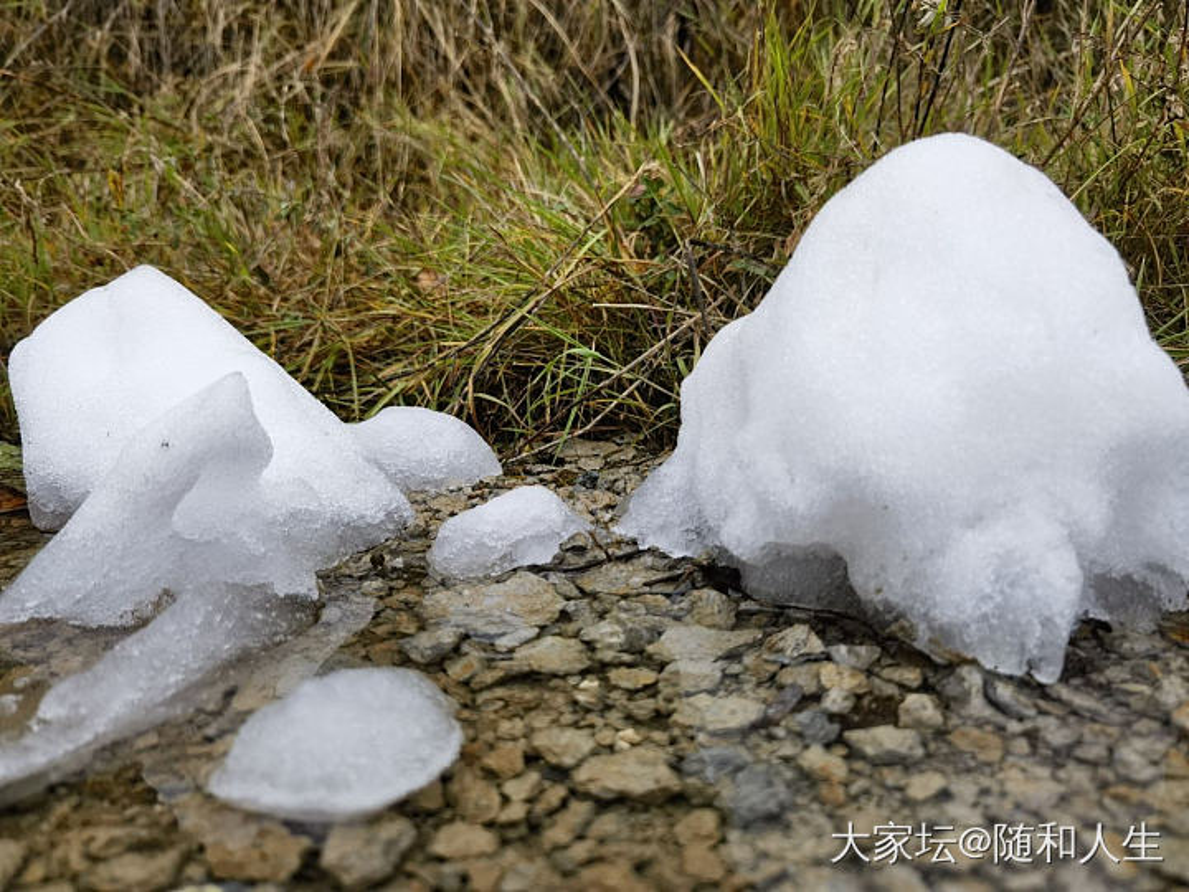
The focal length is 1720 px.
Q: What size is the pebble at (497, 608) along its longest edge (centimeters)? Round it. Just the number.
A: 7
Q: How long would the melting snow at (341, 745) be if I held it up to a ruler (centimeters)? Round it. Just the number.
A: 10
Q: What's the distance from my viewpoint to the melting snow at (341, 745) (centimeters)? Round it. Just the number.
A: 65
